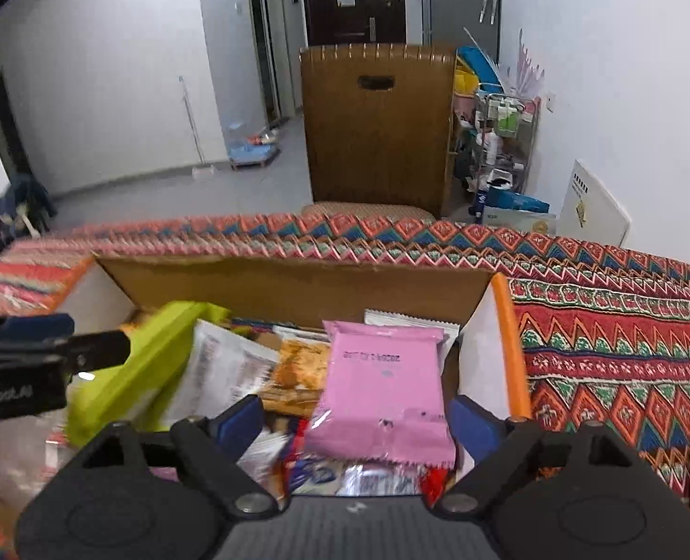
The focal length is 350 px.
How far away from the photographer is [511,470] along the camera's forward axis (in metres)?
0.06

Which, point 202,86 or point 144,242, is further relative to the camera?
point 202,86

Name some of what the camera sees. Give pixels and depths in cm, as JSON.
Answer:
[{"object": "pink packet", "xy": [381, 383], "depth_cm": 17.8}, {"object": "patterned red tablecloth", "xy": [616, 336], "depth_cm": 22.8}]

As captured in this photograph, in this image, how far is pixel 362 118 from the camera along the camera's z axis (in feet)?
2.73

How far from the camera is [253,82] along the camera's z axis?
2696 millimetres

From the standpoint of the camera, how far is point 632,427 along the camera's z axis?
166 mm

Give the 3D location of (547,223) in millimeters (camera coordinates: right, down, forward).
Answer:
(795, -242, 1209)

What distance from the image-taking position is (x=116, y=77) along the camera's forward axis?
6.712ft

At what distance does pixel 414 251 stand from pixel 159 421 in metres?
0.26

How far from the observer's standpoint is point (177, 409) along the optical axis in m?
0.17

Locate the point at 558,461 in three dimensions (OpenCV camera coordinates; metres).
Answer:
(0.056, 0.046, 0.070)

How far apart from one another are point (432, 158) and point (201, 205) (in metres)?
1.74

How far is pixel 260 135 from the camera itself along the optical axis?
2778 millimetres

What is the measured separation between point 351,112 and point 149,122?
2363 mm

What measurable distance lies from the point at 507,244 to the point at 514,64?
201.2 centimetres

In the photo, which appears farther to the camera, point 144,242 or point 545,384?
point 144,242

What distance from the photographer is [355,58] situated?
0.77 m

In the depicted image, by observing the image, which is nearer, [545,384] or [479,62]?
[545,384]
